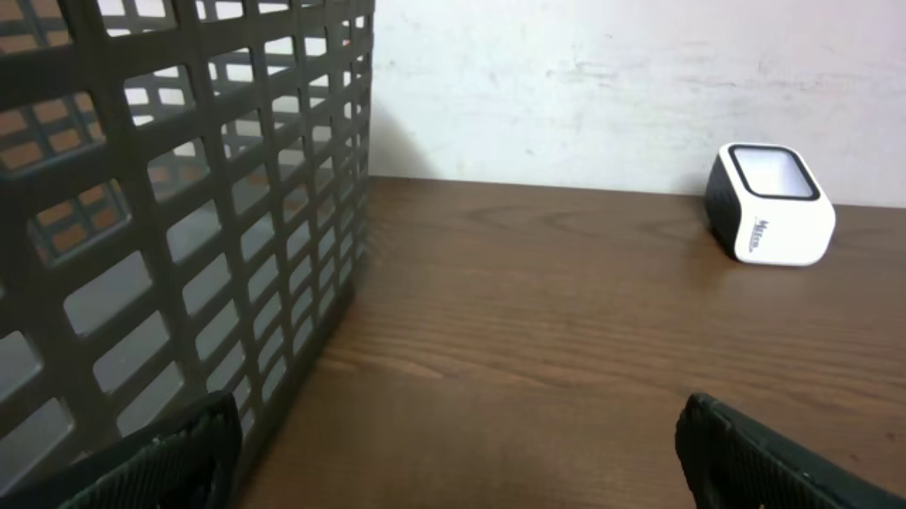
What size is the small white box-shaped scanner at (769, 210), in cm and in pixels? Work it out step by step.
True size ≈ 12.3 cm
Opposite edges: (766, 263), (774, 146)
Apparent size = sqrt((774 - 766)^2 + (263 - 146)^2) = 117 px
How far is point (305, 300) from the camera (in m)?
0.277
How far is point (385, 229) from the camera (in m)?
0.503
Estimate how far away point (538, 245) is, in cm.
48.2
